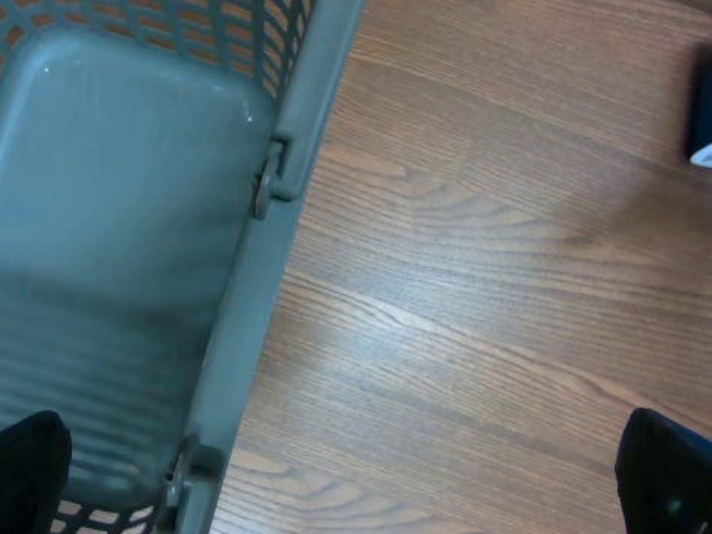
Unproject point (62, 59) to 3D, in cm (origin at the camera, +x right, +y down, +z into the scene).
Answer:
(-24.9, -17.7, 39.5)

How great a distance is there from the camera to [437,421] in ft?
1.429

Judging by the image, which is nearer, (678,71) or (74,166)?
(74,166)

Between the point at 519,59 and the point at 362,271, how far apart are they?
0.252 metres

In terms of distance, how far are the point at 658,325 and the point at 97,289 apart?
50.1 centimetres

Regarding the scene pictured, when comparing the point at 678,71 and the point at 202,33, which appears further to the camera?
the point at 678,71

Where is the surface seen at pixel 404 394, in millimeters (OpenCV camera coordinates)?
(42, 112, 433)

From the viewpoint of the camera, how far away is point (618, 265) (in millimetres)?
466

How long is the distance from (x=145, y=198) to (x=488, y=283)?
0.309 meters

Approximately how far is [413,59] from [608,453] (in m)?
0.403

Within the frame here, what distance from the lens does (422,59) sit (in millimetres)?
456

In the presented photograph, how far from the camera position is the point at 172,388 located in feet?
1.268

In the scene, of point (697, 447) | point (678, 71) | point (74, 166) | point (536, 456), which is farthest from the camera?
point (678, 71)

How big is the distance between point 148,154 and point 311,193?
142 mm

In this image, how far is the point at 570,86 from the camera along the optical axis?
0.472 metres

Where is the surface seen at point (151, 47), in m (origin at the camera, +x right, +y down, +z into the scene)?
(-0.171, -0.184, 0.396)

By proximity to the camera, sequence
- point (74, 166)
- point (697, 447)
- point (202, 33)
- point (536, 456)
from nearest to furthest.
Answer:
point (697, 447), point (202, 33), point (74, 166), point (536, 456)

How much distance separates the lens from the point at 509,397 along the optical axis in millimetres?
445

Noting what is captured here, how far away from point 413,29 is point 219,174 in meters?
0.228

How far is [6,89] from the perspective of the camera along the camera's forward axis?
381 mm

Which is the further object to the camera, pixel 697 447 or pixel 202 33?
pixel 202 33

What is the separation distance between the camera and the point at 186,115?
0.405 metres

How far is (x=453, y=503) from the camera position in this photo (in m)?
0.433
